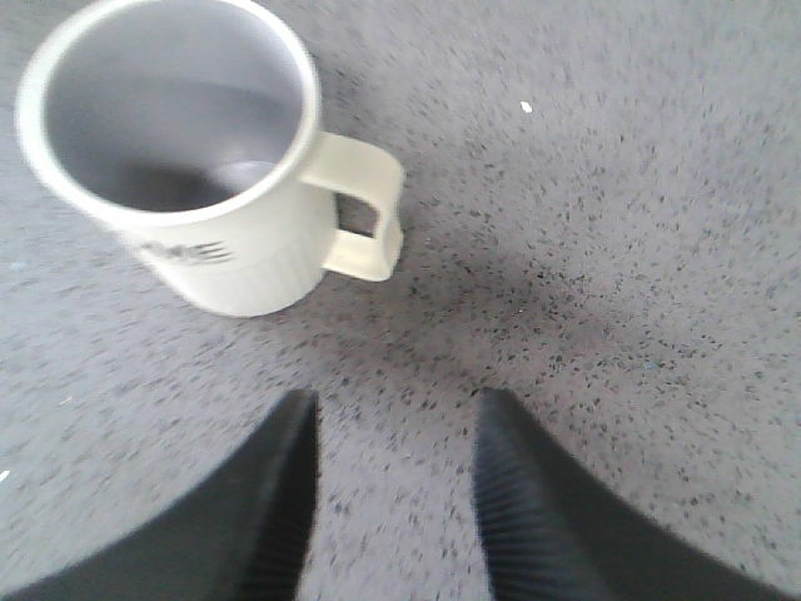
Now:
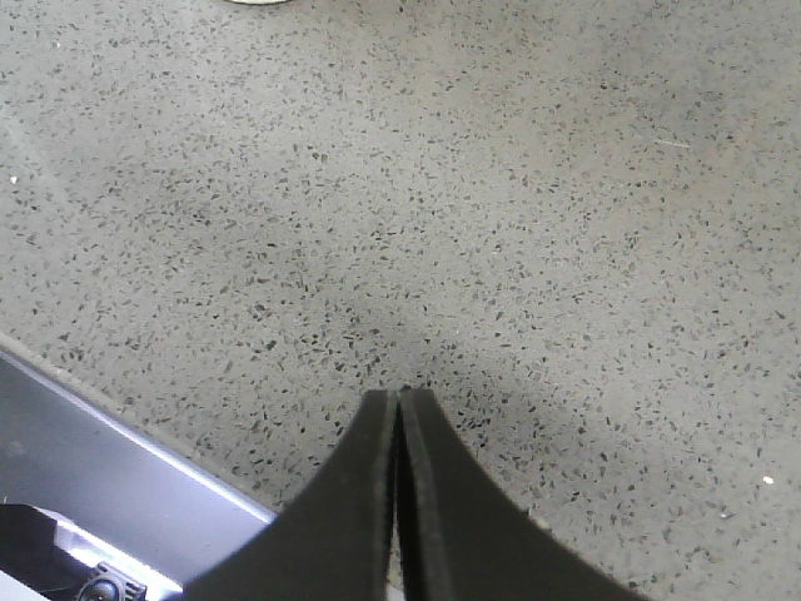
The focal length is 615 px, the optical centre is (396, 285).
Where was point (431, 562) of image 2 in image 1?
on the gripper
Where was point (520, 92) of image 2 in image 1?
[550, 390]
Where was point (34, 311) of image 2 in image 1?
out of view
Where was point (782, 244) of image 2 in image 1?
out of view
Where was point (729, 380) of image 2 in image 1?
out of view
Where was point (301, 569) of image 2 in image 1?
on the gripper
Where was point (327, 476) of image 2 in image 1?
on the gripper
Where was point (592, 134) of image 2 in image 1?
[635, 438]
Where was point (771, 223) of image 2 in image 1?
out of view
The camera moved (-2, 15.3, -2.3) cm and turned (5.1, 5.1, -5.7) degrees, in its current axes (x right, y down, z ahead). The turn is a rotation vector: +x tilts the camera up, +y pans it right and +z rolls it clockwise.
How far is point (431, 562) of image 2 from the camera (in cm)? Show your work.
Match in image 1: it moves with the camera, so can't triangulate
Depth ≈ 6.3 cm
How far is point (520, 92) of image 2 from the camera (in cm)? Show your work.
Match in image 1: (550, 390)
Lens distortion: small
Corrected for the turn = (550, 390) rotated by (-5.1, -5.1, 5.7) degrees = (482, 457)
Disparity in y = 457 − 92 = 365 px
Pixels from centre = 457 − 285 = 172 px
Depth = (focal length × move down − pixels from centre × move ahead) ÷ disparity = (615 × 15.3 − 172 × (-2.3)) ÷ 365 = (9409.5 − (-395.6)) ÷ 365 = 9805.1 ÷ 365 = 26.9 cm
